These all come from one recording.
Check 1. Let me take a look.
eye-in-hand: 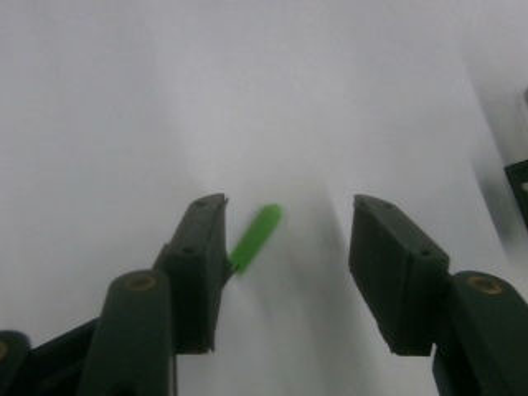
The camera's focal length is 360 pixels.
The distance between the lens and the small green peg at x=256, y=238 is 0.116 m.
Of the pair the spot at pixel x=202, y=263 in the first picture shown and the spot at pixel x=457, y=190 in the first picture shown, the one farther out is the spot at pixel x=457, y=190 in the first picture shown.
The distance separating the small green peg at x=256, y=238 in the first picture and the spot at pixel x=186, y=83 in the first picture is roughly 0.060 m.
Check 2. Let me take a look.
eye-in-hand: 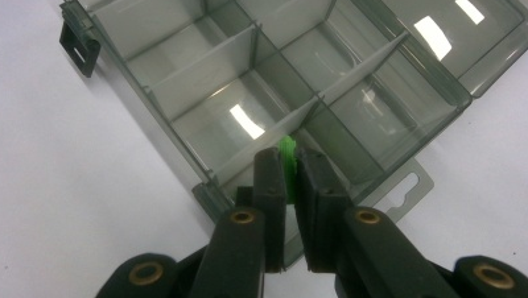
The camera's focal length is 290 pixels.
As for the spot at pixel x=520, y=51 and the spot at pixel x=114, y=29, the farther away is the spot at pixel x=520, y=51.
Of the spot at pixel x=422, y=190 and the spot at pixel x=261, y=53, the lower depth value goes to the spot at pixel x=422, y=190.
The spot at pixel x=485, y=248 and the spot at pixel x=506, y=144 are 0.070 m apart.
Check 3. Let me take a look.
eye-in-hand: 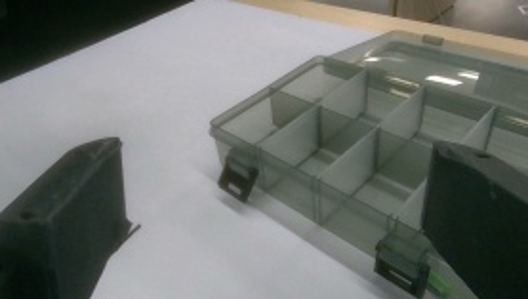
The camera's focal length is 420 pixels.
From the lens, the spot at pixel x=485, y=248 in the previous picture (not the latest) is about 0.167 m away.
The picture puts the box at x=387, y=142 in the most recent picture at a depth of 0.271 m.
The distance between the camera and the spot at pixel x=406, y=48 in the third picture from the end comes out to 0.128 m.
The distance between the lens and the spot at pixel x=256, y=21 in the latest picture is 0.543 m.
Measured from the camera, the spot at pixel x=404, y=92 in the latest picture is 0.319 m away.
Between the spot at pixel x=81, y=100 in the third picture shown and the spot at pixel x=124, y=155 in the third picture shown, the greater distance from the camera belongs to the spot at pixel x=81, y=100 in the third picture shown.
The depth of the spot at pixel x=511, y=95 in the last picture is 0.342 m.
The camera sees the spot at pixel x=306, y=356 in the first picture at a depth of 0.116 m.
